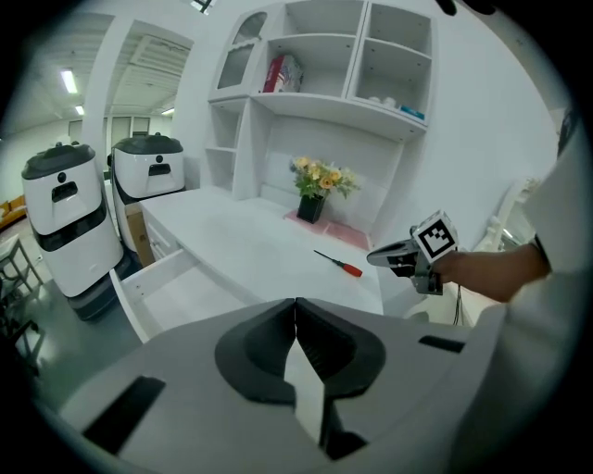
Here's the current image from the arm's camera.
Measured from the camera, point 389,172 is 579 millimeters away.
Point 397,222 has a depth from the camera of 437 millimeters.
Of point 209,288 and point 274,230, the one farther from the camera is point 274,230.
